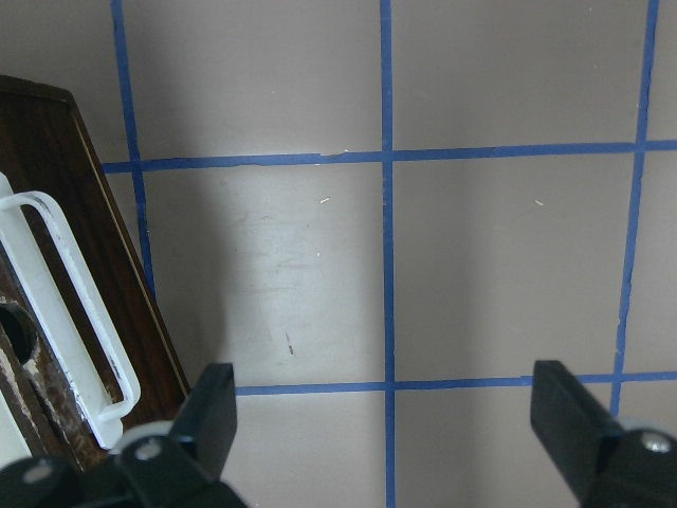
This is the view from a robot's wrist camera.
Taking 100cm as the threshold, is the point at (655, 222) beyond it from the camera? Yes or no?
no
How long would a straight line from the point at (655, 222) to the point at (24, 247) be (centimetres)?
I get 53.1cm.
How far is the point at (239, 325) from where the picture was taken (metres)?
0.496m, roughly.
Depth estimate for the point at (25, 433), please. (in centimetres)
Approximately 28.8cm.
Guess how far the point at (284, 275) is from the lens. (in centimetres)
48.5cm, roughly.
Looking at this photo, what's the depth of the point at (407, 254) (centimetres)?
Somewhere near 48.2cm.
